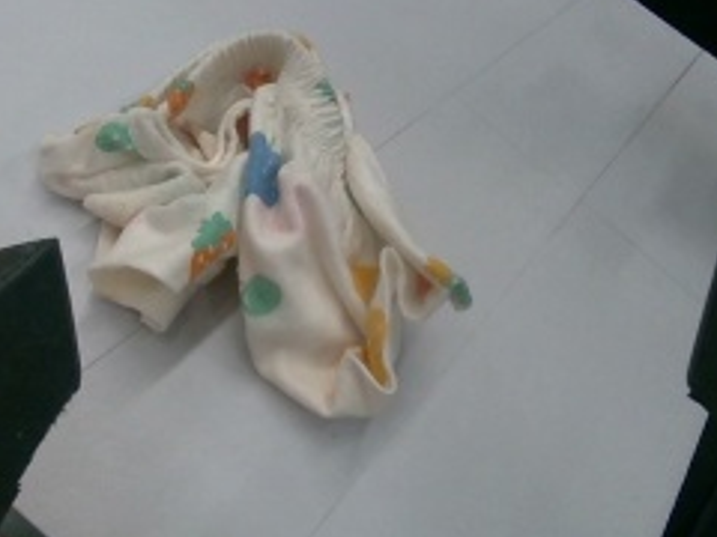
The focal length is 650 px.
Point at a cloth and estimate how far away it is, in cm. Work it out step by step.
Location: (225, 171)
Endpoints: (143, 319), (377, 169)
Apparent size = sqrt((377 - 143)^2 + (319 - 169)^2) = 278 px
True size: about 10.4 cm
Distance from the camera = focal length * true size / apparent size = 650 * 10.4 / 278 = 24.3 cm
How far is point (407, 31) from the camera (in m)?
0.376
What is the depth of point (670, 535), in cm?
26.2
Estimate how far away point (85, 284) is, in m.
0.229
